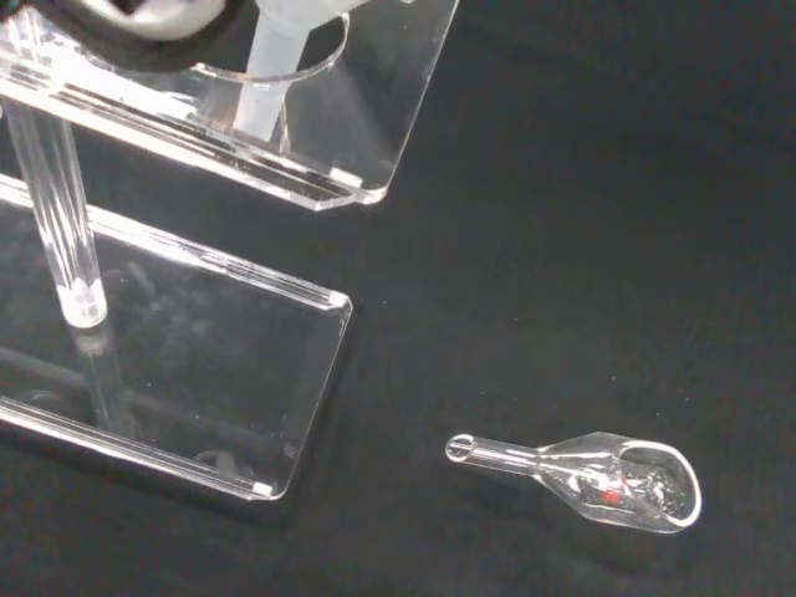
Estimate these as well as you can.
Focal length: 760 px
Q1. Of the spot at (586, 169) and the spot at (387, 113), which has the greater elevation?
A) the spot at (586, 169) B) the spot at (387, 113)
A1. B) the spot at (387, 113)

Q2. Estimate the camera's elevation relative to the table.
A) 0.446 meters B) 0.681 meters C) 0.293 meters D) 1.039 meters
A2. C) 0.293 meters

